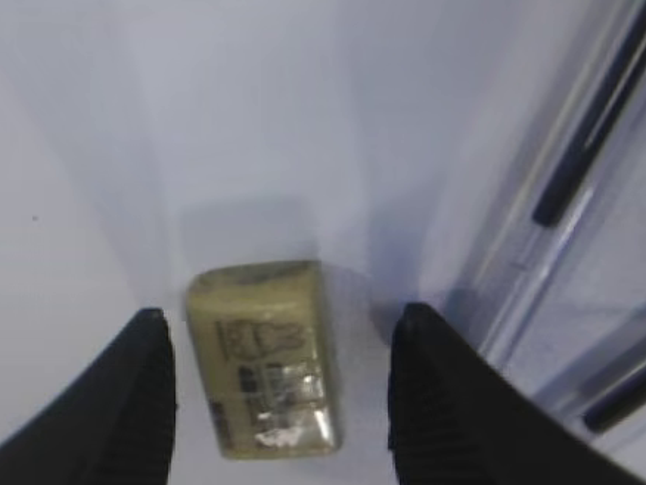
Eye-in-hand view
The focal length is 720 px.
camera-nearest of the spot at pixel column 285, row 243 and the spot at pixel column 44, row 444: the spot at pixel column 44, row 444
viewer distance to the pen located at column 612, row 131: 111 mm
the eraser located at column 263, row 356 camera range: 121 mm
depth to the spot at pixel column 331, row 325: 132 mm
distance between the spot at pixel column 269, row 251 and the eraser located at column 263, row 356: 18 mm
